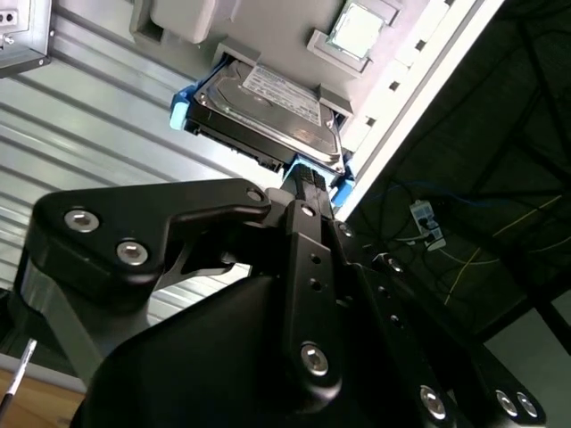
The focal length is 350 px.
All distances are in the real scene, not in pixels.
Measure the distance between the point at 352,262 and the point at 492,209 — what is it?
142.7 cm

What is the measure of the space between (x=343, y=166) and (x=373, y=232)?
4.115 feet

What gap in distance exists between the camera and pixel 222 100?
207 mm

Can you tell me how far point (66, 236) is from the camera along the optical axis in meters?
0.067

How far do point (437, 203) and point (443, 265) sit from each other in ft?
1.015

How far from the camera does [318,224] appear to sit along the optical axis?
0.121 meters

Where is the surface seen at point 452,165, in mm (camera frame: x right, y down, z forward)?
(599, -167, 1249)

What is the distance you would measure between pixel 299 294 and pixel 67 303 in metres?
0.047

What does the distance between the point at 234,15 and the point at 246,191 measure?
0.249 m

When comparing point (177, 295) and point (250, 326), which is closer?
point (250, 326)

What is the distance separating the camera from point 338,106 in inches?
11.93

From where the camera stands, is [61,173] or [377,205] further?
[377,205]

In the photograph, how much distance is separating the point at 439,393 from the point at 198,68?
1.092ft

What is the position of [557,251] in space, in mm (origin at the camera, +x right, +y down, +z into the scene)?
(1098, 159, 1405)

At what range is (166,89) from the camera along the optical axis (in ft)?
1.143

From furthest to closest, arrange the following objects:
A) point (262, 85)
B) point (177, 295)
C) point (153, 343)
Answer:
1. point (177, 295)
2. point (262, 85)
3. point (153, 343)

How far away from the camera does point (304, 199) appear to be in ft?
0.457

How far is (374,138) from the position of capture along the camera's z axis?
0.365 metres

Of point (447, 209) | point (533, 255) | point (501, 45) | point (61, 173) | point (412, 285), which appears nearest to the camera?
point (412, 285)

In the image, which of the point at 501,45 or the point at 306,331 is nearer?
the point at 306,331

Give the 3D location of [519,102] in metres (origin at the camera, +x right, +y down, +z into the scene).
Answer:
(0.752, -0.350, 1.115)

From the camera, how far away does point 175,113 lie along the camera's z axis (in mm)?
190

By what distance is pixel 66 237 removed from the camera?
0.220ft
